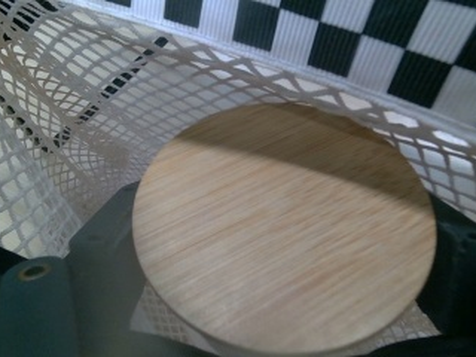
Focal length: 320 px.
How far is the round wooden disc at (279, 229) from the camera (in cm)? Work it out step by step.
True size ≈ 5.9 cm
Edges: (133, 229), (435, 229)
Size in pixels = 435 - 133 = 302 px
Depth = focal length × true size / size in pixels = 320 × 5.9 / 302 = 6.3 cm
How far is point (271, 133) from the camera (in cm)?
7.1
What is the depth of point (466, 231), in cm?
6.8
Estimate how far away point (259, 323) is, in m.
0.055
